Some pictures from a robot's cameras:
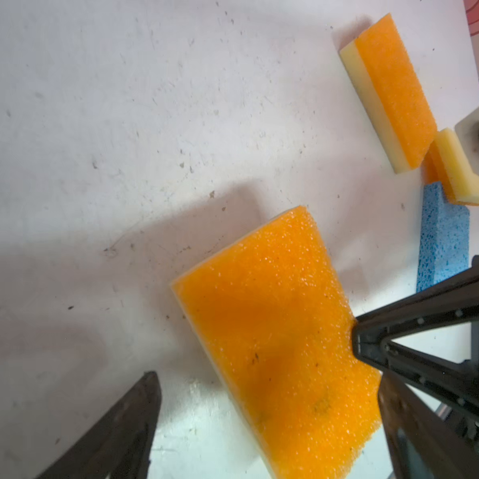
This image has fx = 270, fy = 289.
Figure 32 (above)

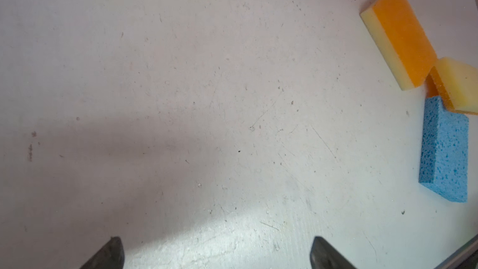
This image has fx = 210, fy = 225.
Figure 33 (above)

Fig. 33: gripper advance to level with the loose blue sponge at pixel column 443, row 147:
18 cm.
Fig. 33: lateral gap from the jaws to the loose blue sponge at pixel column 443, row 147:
30 cm to the right.
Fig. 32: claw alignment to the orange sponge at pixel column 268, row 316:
0 cm to the right / 1 cm up.
